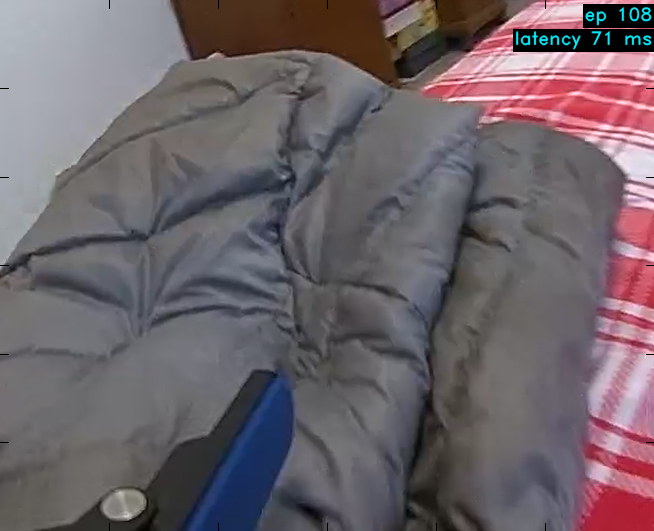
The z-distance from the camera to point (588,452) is 0.21 meters.
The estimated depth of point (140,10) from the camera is 1.64 meters.
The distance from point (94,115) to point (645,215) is 1.63 meters.
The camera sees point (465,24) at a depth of 1.96 meters.
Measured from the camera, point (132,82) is 1.70 meters away.
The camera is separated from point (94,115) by 1.64 meters.
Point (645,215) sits 0.31 meters from the camera.
